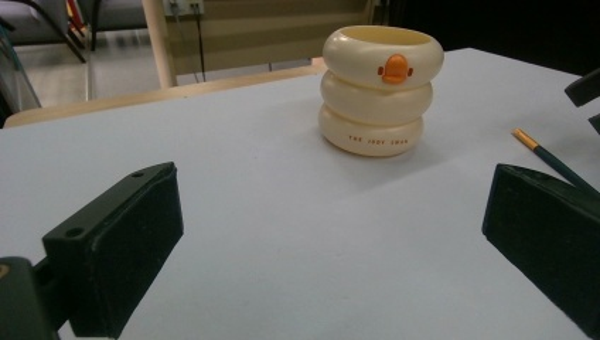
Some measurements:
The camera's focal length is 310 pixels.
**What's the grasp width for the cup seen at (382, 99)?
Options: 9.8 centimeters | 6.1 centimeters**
9.8 centimeters

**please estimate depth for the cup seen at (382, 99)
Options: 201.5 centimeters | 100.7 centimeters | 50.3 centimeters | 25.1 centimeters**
25.1 centimeters

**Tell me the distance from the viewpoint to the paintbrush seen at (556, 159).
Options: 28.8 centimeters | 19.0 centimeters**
28.8 centimeters

